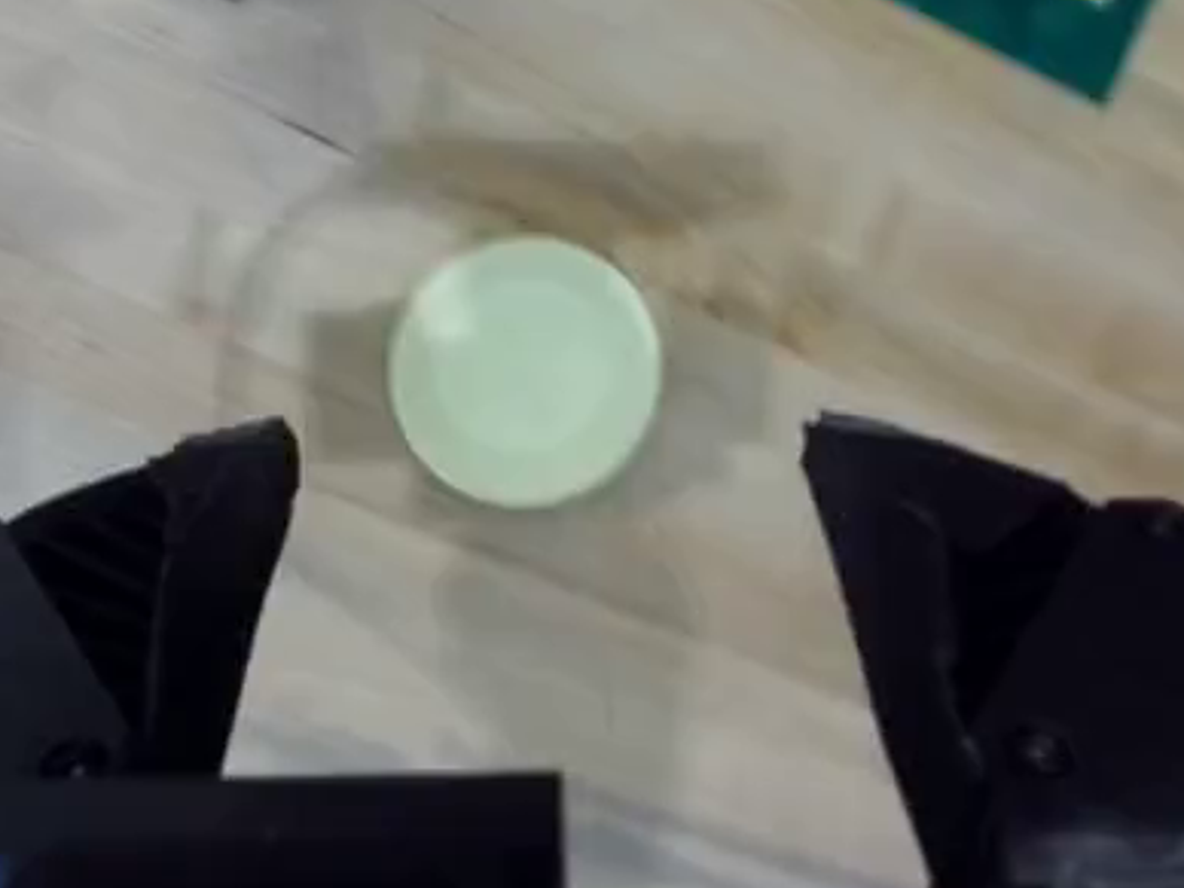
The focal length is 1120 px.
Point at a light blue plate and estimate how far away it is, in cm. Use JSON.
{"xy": [523, 343], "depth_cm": 46.7}
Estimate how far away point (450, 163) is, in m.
0.459
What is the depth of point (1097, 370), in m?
0.519
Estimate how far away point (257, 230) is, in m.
0.450
